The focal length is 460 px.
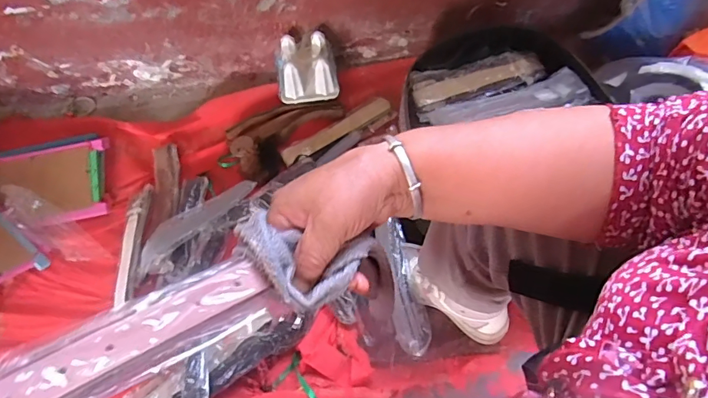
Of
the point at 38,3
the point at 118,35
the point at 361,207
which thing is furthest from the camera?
the point at 118,35

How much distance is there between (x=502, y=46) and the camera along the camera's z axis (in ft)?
2.846

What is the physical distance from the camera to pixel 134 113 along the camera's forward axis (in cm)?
101.3

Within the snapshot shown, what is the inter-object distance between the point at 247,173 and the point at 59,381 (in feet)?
2.349

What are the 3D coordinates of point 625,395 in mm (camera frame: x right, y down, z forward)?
(128, 92, 217)

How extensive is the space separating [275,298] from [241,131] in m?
0.728

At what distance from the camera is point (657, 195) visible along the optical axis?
12.11 inches

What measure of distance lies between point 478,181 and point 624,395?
0.513 ft

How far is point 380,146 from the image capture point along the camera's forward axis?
12.74 inches

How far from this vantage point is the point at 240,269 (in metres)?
0.288

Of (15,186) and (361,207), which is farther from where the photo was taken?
(15,186)

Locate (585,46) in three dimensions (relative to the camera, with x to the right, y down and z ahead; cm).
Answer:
(48.5, -31.9, 96.7)

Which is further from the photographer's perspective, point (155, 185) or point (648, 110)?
point (155, 185)

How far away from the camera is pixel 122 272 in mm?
805

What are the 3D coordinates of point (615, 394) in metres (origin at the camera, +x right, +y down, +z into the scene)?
(0.124, 0.093, 0.219)

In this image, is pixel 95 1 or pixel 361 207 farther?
pixel 95 1

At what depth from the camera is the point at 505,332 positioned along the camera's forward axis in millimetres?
763

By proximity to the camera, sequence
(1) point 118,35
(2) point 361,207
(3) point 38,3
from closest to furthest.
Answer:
(2) point 361,207 → (3) point 38,3 → (1) point 118,35

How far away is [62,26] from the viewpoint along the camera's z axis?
2.868 ft

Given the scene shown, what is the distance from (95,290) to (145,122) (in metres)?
0.374

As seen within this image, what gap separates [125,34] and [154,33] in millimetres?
53

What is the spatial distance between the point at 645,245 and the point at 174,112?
0.948 meters

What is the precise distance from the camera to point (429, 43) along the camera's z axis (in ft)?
3.472
